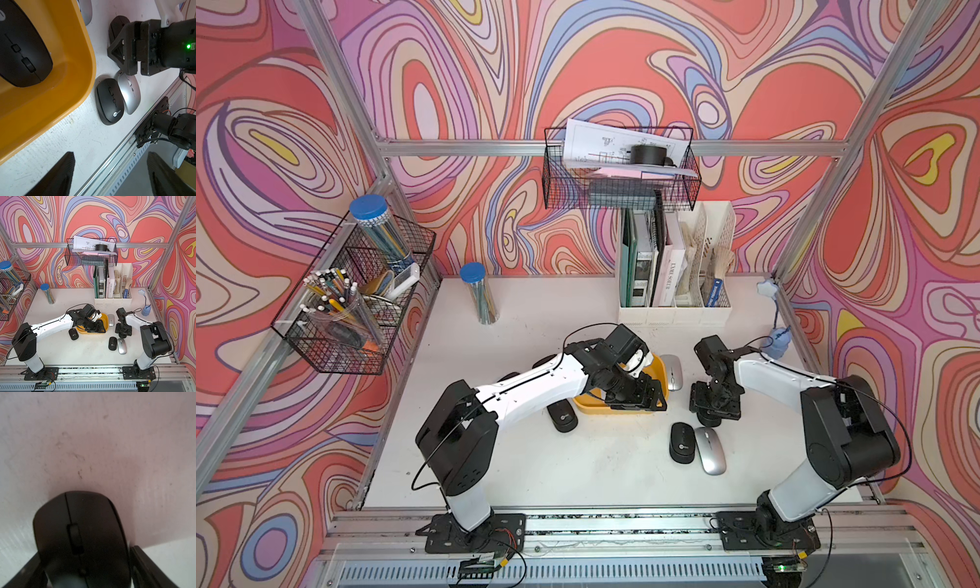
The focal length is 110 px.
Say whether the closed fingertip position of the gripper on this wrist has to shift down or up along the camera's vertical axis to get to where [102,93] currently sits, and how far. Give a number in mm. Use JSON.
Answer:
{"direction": "up", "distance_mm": 58}

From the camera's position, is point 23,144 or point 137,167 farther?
point 137,167

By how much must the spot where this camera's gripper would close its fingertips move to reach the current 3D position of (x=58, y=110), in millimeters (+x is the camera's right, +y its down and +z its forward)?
(-56, -36, 38)

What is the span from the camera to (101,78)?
0.22 meters

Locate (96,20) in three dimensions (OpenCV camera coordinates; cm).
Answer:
(-0.1, -12.7, 19.0)

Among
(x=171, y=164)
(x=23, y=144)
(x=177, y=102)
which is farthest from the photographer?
(x=171, y=164)

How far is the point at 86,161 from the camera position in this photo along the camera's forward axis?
24.5cm

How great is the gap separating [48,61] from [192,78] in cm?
60.5

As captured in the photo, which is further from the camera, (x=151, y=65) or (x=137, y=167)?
(x=137, y=167)

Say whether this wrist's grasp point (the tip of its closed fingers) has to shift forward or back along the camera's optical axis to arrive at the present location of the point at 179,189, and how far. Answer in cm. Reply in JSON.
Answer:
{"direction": "back", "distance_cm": 4.2}

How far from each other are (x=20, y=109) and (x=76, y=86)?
0.253 ft

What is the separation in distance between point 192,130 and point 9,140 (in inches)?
14.20

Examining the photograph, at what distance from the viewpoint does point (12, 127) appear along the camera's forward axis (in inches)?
5.42

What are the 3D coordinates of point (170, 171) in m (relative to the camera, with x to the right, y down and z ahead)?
(0.047, 0.045, 0.067)

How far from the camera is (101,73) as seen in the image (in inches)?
8.61

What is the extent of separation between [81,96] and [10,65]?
0.08m

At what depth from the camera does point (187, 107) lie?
22.09 inches

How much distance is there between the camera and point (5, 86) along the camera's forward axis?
147 millimetres

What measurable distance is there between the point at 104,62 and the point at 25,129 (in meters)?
0.16

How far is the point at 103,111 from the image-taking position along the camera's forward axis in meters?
0.21

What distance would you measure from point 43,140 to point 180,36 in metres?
0.24

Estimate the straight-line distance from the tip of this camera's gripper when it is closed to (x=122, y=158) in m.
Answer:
0.26

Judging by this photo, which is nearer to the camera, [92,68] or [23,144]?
[23,144]

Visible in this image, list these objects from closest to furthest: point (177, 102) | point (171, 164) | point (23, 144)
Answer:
point (23, 144) → point (177, 102) → point (171, 164)

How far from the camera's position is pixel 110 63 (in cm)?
22.5

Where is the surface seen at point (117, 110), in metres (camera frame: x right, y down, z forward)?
(0.042, 0.024, 0.224)

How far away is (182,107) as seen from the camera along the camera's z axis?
1.715ft
